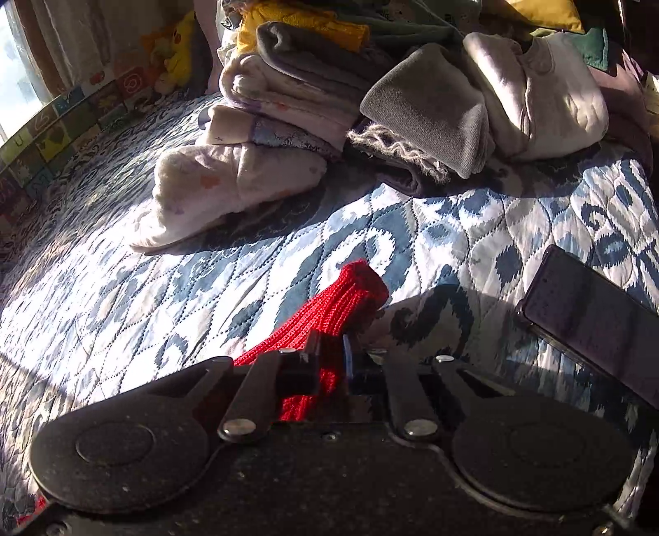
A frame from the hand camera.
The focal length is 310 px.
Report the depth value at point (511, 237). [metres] 0.227 m
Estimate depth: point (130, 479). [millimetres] 37 mm
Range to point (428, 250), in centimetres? 24.0 cm
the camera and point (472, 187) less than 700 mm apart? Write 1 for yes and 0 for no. 1
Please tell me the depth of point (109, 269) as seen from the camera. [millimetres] 357 mm
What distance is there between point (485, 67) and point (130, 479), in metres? 0.381 m
